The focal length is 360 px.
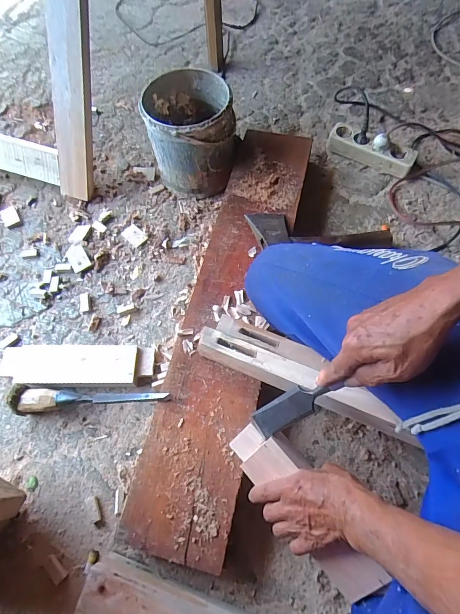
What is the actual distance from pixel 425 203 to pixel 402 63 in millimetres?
500

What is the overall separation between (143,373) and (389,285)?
430mm

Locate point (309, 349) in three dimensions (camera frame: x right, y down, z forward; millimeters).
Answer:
(114, 61, 515)

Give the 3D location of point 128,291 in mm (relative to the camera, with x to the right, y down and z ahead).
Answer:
(-207, -31, 730)

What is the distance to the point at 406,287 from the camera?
436 mm

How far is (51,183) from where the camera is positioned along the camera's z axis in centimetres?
82.2

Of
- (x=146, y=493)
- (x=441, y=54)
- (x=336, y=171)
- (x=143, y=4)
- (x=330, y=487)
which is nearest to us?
(x=330, y=487)

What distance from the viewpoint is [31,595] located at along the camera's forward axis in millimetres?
495

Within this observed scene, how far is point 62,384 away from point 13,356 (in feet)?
0.370

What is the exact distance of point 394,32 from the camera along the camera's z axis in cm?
107.5

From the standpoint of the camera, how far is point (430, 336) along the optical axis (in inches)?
12.61

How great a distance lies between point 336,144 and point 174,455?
0.749 metres

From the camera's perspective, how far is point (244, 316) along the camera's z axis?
0.616 meters

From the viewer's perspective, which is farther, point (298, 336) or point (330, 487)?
point (298, 336)

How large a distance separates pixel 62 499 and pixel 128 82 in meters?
1.023

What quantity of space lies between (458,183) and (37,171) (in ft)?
3.135

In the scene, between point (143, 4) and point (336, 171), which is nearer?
point (336, 171)

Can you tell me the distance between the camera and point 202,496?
504mm

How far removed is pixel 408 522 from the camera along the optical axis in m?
0.332

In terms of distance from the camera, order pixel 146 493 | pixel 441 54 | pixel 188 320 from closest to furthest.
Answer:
pixel 146 493 → pixel 188 320 → pixel 441 54

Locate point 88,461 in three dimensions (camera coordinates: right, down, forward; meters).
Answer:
(-0.233, 0.253, 0.589)

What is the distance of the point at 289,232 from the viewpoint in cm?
68.4

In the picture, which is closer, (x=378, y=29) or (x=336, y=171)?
(x=336, y=171)
